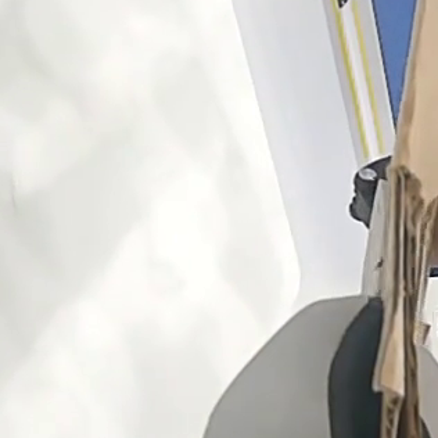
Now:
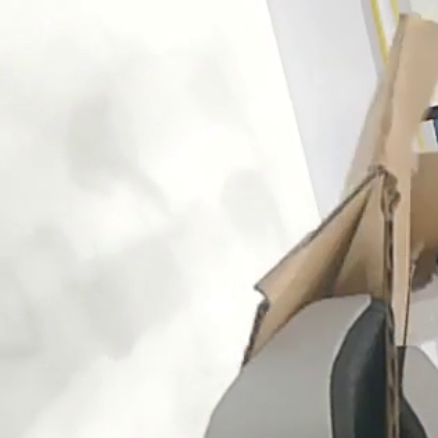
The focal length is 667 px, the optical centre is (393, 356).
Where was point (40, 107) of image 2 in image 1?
out of view
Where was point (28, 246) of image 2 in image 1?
out of view
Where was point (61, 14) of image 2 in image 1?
out of view
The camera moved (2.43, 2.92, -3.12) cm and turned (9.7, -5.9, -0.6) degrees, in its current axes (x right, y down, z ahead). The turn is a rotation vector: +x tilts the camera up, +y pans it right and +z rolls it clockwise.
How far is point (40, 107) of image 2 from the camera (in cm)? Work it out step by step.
In image 1: out of view, so can't triangulate
Estimated depth ≈ 35.8 cm
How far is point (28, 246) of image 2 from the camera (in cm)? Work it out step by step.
In image 1: out of view, so can't triangulate
Estimated depth ≈ 34.9 cm
